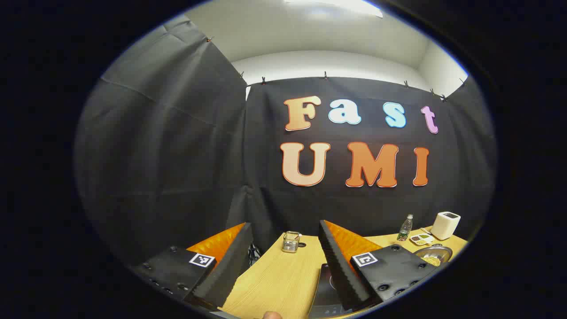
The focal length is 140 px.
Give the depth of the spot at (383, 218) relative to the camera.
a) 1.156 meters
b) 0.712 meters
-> b) 0.712 meters
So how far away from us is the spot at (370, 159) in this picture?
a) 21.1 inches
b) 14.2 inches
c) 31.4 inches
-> c) 31.4 inches
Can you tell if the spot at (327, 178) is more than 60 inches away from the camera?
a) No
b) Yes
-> a) No
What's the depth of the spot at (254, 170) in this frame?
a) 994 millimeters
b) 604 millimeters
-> a) 994 millimeters
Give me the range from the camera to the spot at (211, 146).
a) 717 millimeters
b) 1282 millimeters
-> a) 717 millimeters
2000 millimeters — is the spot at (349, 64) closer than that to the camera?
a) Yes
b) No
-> a) Yes
